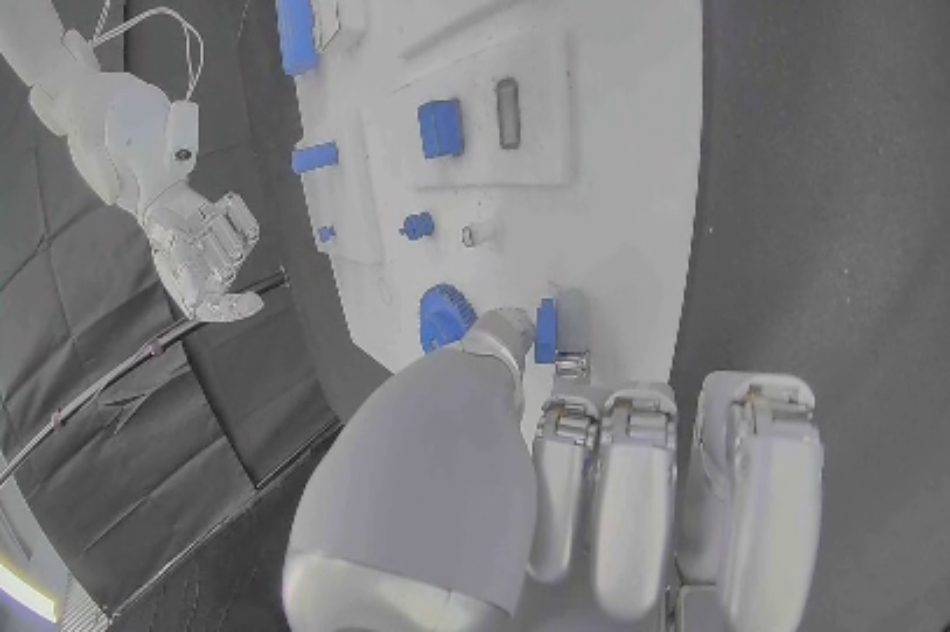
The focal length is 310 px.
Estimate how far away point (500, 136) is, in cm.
12.6
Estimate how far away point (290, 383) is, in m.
1.099
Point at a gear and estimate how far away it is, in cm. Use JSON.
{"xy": [446, 318], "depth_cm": 19.9}
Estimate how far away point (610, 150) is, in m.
0.107
